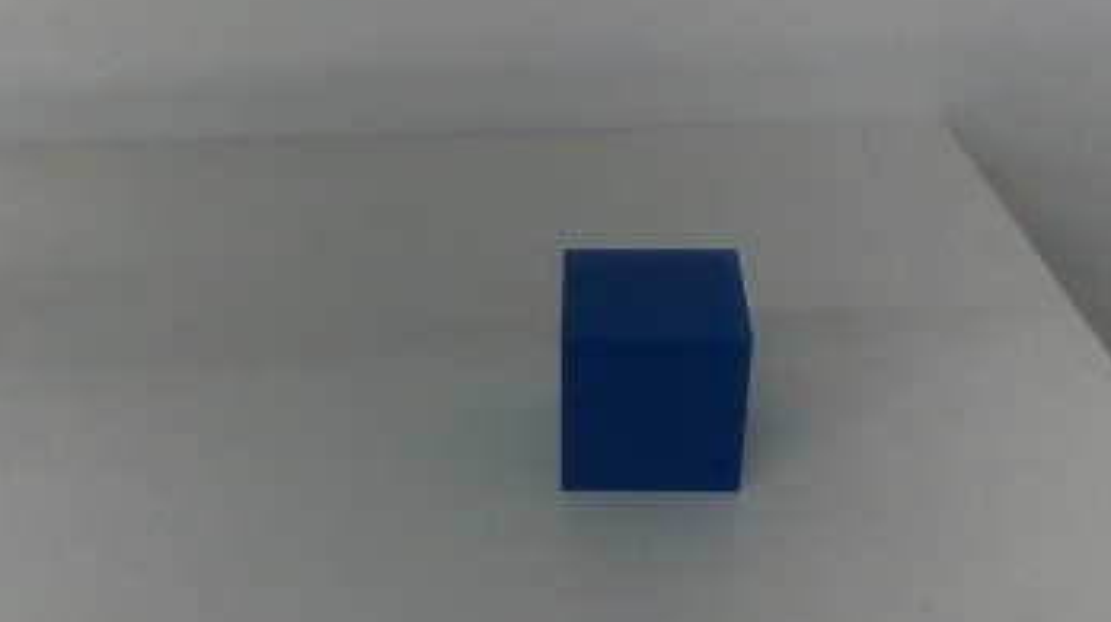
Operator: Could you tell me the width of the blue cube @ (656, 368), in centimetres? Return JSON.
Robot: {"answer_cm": 4.8}
